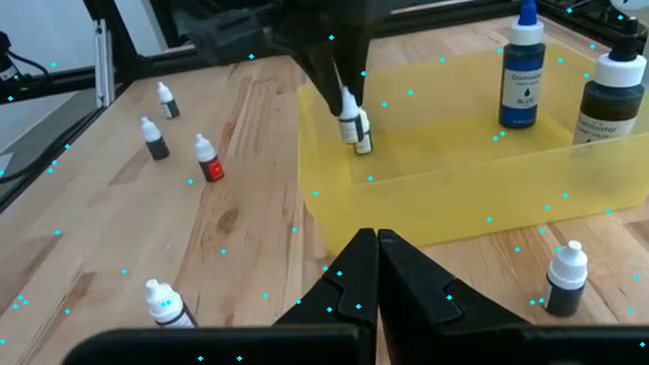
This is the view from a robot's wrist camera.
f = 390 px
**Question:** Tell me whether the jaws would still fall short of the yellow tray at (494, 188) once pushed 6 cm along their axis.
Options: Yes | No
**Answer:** Yes

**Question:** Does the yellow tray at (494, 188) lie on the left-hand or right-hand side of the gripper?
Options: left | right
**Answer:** right

